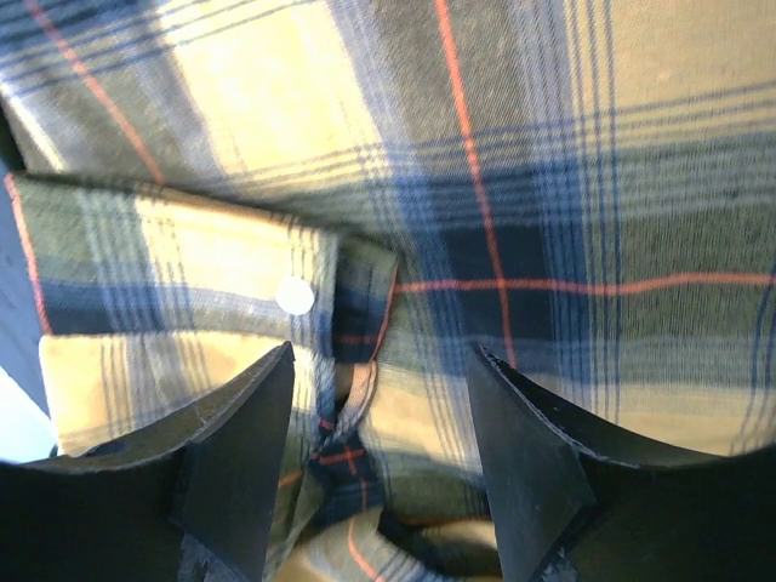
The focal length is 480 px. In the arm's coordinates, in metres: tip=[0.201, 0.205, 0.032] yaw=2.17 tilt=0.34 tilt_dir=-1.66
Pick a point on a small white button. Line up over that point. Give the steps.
Small white button: at (295, 295)
Going straight down, the gripper lands at: (392, 326)
Gap right in the picture ≈ -0.031 m
Gap up in the picture ≈ 0.014 m
Picture right, in the arm's axes = (cos(yaw), sin(yaw)) = (cos(2.17), sin(2.17)) = (-0.564, 0.826)
Picture up, in the arm's axes = (-sin(yaw), cos(yaw)) = (-0.826, -0.564)
Move = gap right · picture right + gap up · picture up = -0.031 · (-0.564, 0.826) + 0.014 · (-0.826, -0.564) = (0.006, -0.034) m
Goal = tip + move = (0.201, 0.205) + (0.006, -0.034) = (0.207, 0.171) m
Length of the move = √(0.006² + (-0.034)²) = 0.035 m
Lined up before moving (within 0.02 m)? 0.035 ≥ 0.02, so no
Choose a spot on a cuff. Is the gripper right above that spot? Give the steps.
Cuff: at (182, 279)
Going straight down, the gripper lands at: (392, 326)
Gap right in the picture ≈ -0.067 m
Gap up in the picture ≈ 0.017 m
Picture right, in the arm's axes = (cos(yaw), sin(yaw)) = (cos(2.17), sin(2.17)) = (-0.564, 0.826)
Picture up, in the arm's axes = (-sin(yaw), cos(yaw)) = (-0.826, -0.564)
Move = gap right · picture right + gap up · picture up = -0.067 · (-0.564, 0.826) + 0.017 · (-0.826, -0.564) = (0.024, -0.065) m
Goal = tip + move = (0.201, 0.205) + (0.024, -0.065) = (0.225, 0.140) m
Length of the move = √(0.024² + (-0.065)²) = 0.069 m
Lined up (within 0.02 m)? 0.069 ≥ 0.02, so no
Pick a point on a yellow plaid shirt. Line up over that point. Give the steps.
Yellow plaid shirt: at (546, 182)
Going straight down, the gripper lands at: (392, 326)
Gap right in the picture ≈ 0.039 m
Gap up in the picture ≈ 0.057 m
Picture right, in the arm's axes = (cos(yaw), sin(yaw)) = (cos(2.17), sin(2.17)) = (-0.564, 0.826)
Picture up, in the arm's axes = (-sin(yaw), cos(yaw)) = (-0.826, -0.564)
Move = gap right · picture right + gap up · picture up = 0.039 · (-0.564, 0.826) + 0.057 · (-0.826, -0.564) = (-0.069, 0.000) m
Goal = tip + move = (0.201, 0.205) + (-0.069, 0.000) = (0.132, 0.205) m
Length of the move = √((-0.069)² + 0.000²) = 0.069 m
Lined up before moving (within 0.02 m)? 0.069 ≥ 0.02, so no
